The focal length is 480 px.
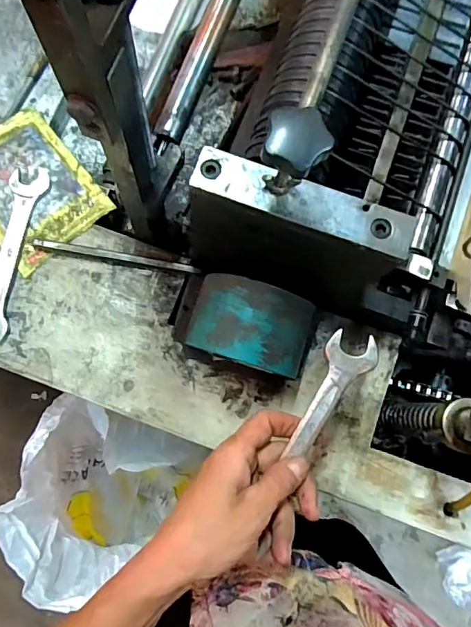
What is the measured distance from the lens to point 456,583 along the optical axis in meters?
1.336

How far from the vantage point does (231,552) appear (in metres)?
0.310

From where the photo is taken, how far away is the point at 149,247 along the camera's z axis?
476 mm

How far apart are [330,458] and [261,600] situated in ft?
0.436

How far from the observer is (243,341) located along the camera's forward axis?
0.384 meters

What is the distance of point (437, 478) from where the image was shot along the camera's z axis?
1.526 feet

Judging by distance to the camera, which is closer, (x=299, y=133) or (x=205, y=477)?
(x=299, y=133)

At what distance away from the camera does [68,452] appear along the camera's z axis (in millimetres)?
995

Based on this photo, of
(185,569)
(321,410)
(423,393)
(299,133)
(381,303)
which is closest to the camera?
(299,133)

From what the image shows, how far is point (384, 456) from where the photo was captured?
463 millimetres

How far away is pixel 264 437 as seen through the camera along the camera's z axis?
35.2 cm

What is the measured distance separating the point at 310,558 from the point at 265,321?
0.868 ft

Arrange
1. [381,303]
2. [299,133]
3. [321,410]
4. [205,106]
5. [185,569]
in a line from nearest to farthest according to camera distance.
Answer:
[299,133] → [185,569] → [321,410] → [381,303] → [205,106]

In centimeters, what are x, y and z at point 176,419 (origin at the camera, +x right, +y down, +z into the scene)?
(-5.6, 9.8, 44.7)

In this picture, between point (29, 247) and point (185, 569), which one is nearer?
point (185, 569)

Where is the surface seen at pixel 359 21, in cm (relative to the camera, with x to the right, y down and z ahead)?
(10.2, -24.5, 40.8)

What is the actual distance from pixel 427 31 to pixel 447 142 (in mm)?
118

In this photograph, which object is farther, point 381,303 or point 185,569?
point 381,303

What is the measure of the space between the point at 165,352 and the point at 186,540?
0.187 metres

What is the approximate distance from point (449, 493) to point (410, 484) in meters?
0.036

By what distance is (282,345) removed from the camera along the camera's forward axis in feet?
1.313

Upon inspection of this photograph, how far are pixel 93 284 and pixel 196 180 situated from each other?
0.655 feet

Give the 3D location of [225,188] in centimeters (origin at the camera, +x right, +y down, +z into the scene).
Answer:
(-0.7, -8.1, 31.1)
